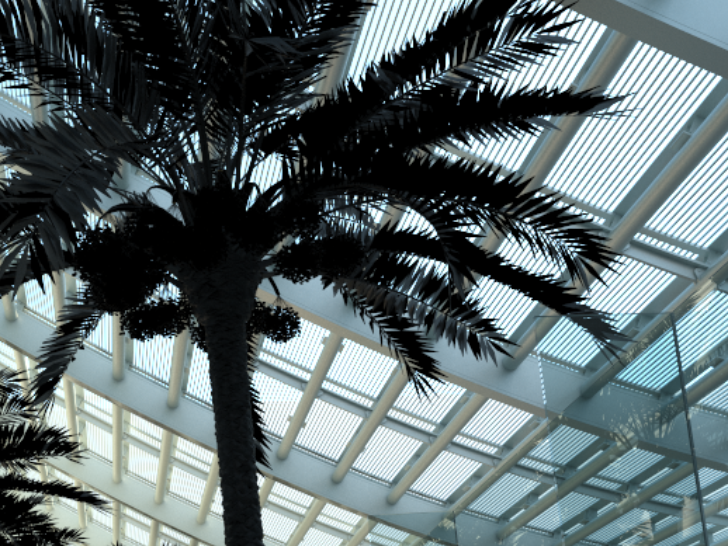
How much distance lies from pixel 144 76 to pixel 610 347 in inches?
156

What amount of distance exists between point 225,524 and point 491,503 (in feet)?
5.96

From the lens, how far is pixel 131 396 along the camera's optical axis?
19.5 m

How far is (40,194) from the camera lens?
239 inches

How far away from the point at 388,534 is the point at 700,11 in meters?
4.12

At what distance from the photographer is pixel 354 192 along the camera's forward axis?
8.27m

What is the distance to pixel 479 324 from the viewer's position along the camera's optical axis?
9.56 meters

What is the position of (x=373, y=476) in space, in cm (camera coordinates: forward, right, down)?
(1980, 16, 323)

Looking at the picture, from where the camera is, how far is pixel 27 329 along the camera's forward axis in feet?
64.4

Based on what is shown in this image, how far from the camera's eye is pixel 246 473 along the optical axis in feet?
24.2

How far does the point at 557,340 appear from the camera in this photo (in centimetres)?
432

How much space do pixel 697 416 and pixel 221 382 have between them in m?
3.92

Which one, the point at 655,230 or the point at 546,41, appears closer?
the point at 546,41

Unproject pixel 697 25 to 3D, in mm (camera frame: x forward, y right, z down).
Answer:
(8673, 2140, -1521)

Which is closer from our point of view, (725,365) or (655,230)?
(725,365)

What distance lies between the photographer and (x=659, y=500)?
13.6ft

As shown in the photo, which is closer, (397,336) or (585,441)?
(585,441)

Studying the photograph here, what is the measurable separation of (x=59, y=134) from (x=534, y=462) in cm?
282

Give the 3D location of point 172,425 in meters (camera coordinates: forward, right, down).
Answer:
(19.40, -3.04, 2.36)

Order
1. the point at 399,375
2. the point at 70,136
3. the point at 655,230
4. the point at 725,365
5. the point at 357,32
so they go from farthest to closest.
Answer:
the point at 399,375 → the point at 655,230 → the point at 357,32 → the point at 70,136 → the point at 725,365

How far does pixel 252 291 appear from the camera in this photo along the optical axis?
7.87 meters

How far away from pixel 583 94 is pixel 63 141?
9.01 ft

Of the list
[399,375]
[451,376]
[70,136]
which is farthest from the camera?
[399,375]
